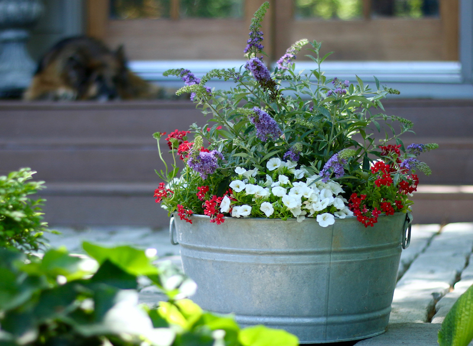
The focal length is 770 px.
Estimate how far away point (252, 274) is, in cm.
165.4
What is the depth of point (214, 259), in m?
1.68
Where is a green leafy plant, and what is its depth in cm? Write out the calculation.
Location: (288, 144)
Opposite edges: (154, 135), (435, 146)
Span in pixels = sqrt((435 - 154)^2 + (146 - 135)^2) = 281 px
Actual span ≈ 62.9 cm
Depth = focal length * actual span / span in pixels = 770 * 62.9 / 281 = 172.4 cm
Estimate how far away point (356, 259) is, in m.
1.66
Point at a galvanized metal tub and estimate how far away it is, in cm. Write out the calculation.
Location: (296, 273)
Opposite edges: (182, 261), (394, 284)
Span in pixels = sqrt((394 - 182)^2 + (284 - 261)^2) = 213 px
Actual span ≈ 45.8 cm
Depth = focal length * actual span / span in pixels = 770 * 45.8 / 213 = 165.6 cm
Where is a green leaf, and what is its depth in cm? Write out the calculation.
Location: (122, 258)
Opposite edges: (82, 246), (157, 269)
Span in pixels = sqrt((157 - 82)^2 + (269 - 246)^2) = 78 px
Actual span ≈ 11.2 cm
Depth = focal length * actual span / span in pixels = 770 * 11.2 / 78 = 110.6 cm
